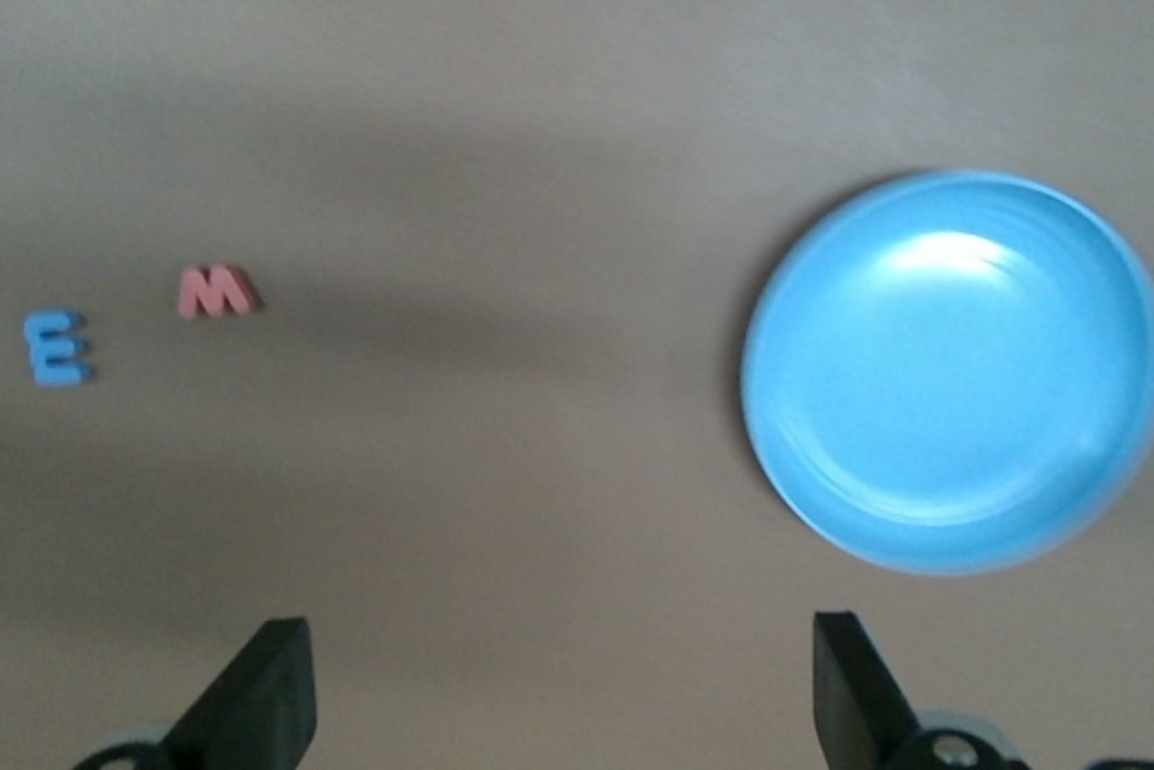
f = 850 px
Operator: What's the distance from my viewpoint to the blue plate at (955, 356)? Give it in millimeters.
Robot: Roughly 416 mm from the viewpoint.
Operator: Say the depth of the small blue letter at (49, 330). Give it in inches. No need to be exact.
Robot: Depth: 17 in.
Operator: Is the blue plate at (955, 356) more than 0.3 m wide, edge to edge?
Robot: no
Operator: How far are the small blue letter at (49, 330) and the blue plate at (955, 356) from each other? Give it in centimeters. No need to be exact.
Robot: 45 cm or so.
